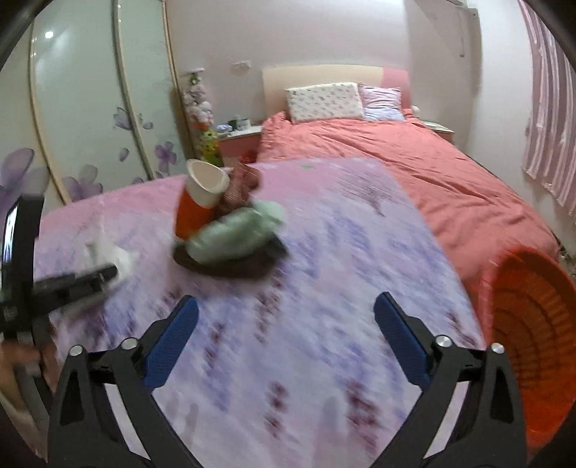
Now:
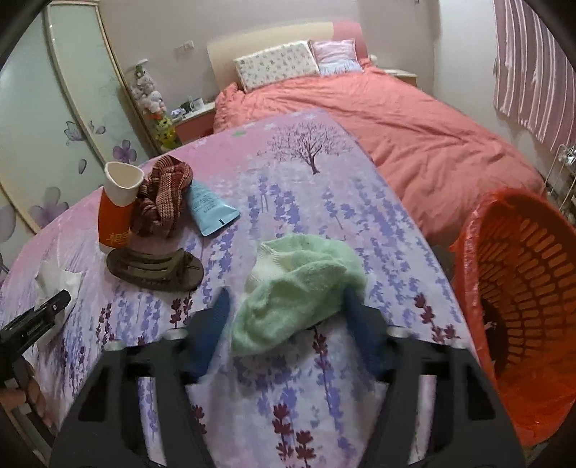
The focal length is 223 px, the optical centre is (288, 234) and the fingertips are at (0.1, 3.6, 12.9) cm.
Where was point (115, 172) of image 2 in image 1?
[200, 173]
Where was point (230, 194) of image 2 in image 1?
[309, 218]
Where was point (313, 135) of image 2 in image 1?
[375, 183]
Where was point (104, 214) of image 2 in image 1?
[184, 209]
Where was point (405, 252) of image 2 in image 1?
[445, 283]
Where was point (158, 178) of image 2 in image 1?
[237, 188]
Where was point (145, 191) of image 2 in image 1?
[228, 198]
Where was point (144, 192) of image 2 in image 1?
[226, 199]
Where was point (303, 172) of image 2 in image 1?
[369, 212]
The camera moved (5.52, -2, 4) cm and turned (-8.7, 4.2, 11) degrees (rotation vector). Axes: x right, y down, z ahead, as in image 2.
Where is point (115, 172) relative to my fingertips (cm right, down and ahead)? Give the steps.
Same point in image 1: (200, 173)
Lens distortion: too large to triangulate
Estimated depth ≈ 15.6 cm
Right of the camera ≈ -16.3 cm
Down from the camera ≈ -5.8 cm
From the fingertips = (right, down, depth) − fingertips = (-16.3, -5.8, 15.6) − (0.1, 3.6, 12.9) = (-16.4, -9.4, 2.7) cm
Between the fingers? no
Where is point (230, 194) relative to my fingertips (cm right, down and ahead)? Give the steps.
Same point in image 1: (309, 218)
Lens distortion: small
Without the rotation = (309, 218) rotated by (8.7, -4.2, -11) degrees = (286, 181)
Shift in x = 286 − 230 = 56 px
Pixels from centre = 286 − 288 = -2 px
Depth = (focal length × move right − pixels from centre × move ahead) ÷ shift = (223 × 5.52 − (-2) × 4) ÷ 56 = (1230.96 − (-8)) ÷ 56 = 1238.96 ÷ 56 = 22.1 cm
Right of the camera ≈ -6.0 cm
Down from the camera ≈ -4.1 cm
From the fingertips = (right, down, depth) − fingertips = (-6.0, -4.1, 22.1) − (0.1, 3.6, 12.9) = (-6.1, -7.7, 9.2) cm
Between the fingers? no
